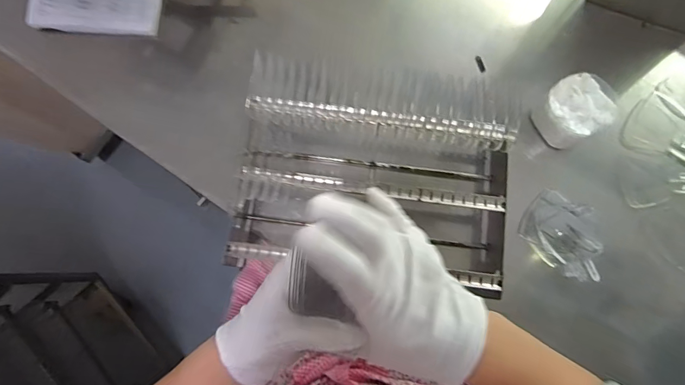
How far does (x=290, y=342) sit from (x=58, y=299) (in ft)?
3.718

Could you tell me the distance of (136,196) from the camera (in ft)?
4.380

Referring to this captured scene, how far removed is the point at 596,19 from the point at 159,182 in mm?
1269

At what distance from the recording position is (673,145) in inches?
20.50

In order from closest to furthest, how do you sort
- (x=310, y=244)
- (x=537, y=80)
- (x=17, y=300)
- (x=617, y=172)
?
1. (x=310, y=244)
2. (x=617, y=172)
3. (x=537, y=80)
4. (x=17, y=300)

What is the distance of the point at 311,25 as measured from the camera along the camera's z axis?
34.37 inches

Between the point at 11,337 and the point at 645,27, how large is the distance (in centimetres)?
146.0

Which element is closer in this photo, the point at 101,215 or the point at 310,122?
the point at 310,122

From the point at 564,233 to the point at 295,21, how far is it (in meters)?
0.644

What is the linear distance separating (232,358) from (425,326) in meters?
0.145

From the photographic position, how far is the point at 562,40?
2.015ft

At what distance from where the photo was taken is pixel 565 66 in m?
0.631

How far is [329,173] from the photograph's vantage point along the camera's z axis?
1.641 feet

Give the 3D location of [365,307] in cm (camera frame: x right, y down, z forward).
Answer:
(1.5, 7.7, 26.8)

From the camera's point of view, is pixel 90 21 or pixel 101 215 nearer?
pixel 90 21

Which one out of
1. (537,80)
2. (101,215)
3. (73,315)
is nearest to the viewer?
(537,80)

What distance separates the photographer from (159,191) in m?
1.359

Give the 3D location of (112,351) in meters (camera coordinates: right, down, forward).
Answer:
(-0.651, 0.448, 1.137)

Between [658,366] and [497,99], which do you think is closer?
[497,99]

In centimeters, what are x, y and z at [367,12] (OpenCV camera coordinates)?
(6.6, -47.8, 106.9)

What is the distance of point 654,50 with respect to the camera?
58.0cm

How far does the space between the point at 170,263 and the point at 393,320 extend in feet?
4.105

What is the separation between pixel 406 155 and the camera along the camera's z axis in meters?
0.563
